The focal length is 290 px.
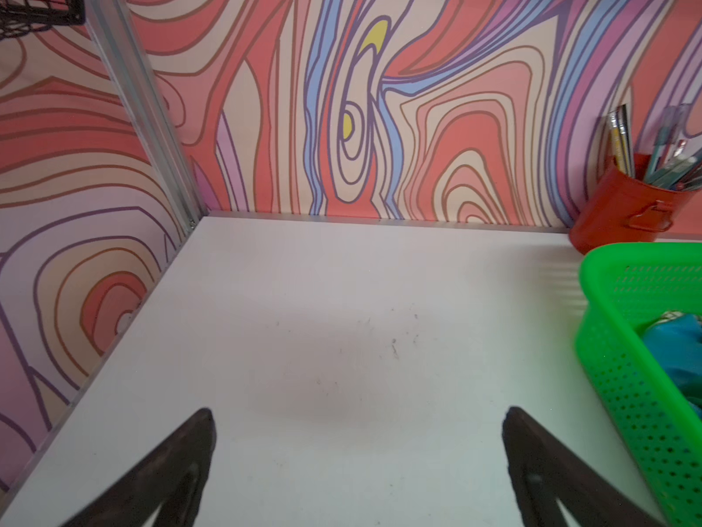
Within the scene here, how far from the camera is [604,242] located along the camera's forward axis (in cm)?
39.6

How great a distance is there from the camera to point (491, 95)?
1.259ft

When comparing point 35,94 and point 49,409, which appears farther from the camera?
point 49,409

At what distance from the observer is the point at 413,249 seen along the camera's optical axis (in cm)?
43.6

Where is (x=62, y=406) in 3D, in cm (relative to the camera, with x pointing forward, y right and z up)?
(33.3, -31.5, -14.5)

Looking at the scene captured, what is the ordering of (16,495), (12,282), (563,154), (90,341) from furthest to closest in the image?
(563,154)
(90,341)
(12,282)
(16,495)

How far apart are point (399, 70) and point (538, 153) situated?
9.12 inches

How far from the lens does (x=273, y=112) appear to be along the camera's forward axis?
42.0 cm

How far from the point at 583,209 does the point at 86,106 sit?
696mm

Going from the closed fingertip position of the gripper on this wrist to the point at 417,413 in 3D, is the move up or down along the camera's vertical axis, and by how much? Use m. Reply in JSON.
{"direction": "down", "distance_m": 0.083}

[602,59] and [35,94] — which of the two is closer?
[35,94]

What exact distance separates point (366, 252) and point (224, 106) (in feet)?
0.913

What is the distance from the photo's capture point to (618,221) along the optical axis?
374mm

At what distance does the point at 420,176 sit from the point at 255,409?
37.1cm

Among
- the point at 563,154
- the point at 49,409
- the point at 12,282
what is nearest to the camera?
the point at 12,282

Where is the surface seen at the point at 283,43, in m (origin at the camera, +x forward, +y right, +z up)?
(0.366, -0.084, 0.256)

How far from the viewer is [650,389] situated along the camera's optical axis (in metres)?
0.215

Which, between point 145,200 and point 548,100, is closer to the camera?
point 548,100

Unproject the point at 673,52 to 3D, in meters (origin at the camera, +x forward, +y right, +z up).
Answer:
(0.338, 0.386, 0.235)

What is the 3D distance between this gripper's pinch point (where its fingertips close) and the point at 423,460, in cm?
20.3

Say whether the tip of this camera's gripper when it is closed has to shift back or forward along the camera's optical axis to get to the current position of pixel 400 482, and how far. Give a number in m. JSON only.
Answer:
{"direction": "forward", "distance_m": 0.150}

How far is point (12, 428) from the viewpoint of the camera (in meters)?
0.289

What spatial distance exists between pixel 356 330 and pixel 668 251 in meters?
0.333

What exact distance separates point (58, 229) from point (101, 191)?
6.7cm

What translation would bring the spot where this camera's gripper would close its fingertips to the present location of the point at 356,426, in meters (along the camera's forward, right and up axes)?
(0.179, 0.003, -0.090)

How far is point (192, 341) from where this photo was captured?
33.7cm

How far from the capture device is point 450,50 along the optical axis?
0.357m
